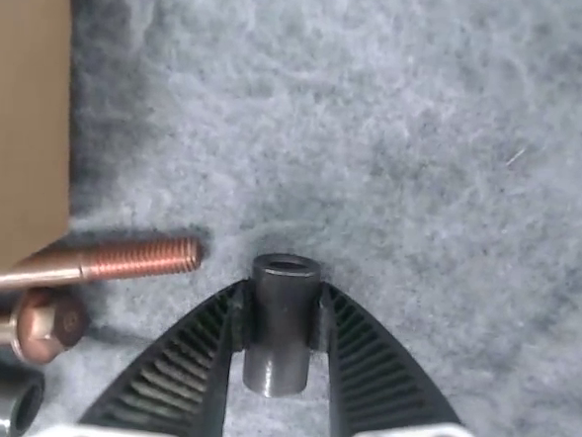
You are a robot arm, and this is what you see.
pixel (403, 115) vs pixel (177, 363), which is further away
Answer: Pixel (403, 115)
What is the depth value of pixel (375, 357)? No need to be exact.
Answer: Approx. 10 cm
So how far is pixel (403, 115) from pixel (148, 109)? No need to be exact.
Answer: Approx. 7 cm
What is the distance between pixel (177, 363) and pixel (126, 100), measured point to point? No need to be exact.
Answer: Approx. 7 cm
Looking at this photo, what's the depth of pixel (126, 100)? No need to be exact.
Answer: Approx. 12 cm
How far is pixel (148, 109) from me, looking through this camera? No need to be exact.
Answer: Approx. 12 cm
